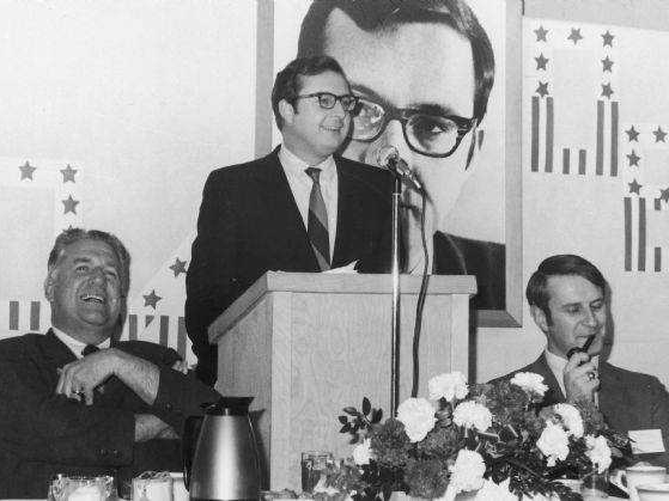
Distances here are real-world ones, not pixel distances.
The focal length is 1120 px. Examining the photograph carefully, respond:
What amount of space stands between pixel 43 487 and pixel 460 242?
6.76 ft

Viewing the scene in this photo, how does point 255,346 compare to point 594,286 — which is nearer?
point 255,346

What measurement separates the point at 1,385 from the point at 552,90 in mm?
2733

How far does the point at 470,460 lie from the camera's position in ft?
6.23

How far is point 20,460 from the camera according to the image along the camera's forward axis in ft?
12.3

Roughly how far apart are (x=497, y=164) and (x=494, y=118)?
20 cm

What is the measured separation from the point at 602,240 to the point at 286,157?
1504mm

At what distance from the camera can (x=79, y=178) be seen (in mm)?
4405

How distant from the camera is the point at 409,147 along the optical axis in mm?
4841

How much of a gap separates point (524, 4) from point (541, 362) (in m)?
1.72

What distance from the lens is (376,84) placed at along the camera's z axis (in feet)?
15.7

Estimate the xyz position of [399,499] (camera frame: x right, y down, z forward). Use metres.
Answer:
(0.13, 0.48, 2.17)

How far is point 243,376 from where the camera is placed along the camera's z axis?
128 inches

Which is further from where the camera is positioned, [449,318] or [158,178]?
[158,178]

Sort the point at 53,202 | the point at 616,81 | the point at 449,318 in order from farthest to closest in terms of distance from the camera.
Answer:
the point at 616,81 > the point at 53,202 > the point at 449,318

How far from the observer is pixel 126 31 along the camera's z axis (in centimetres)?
455

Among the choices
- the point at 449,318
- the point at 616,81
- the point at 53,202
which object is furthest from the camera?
the point at 616,81

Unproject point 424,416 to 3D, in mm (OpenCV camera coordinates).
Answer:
(156, 290, 1953)

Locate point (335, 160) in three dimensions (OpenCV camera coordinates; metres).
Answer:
(0.01, -0.38, 4.75)

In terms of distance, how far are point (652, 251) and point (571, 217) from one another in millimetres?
427

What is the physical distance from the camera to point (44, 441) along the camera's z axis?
3638mm

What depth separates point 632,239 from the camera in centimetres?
510
